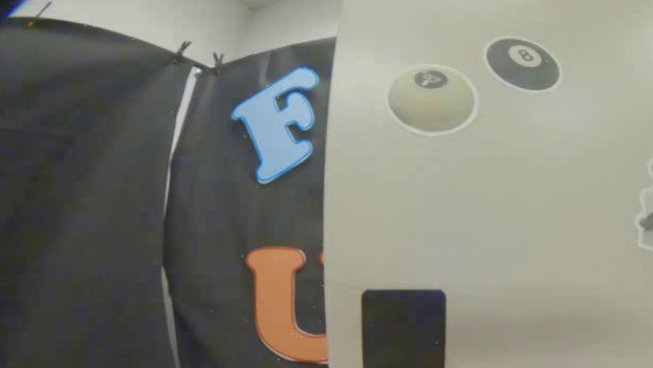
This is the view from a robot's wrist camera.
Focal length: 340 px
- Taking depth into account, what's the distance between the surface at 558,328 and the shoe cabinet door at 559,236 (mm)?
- Approx. 58 millimetres
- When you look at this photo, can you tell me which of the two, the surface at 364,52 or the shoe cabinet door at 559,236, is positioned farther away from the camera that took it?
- The surface at 364,52
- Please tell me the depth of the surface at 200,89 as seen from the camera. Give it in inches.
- Approx. 46.9 inches
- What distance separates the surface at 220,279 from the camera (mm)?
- Approx. 905 millimetres
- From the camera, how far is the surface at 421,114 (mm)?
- Approx. 187 millimetres
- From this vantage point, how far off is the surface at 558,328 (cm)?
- Approx. 12.8 centimetres
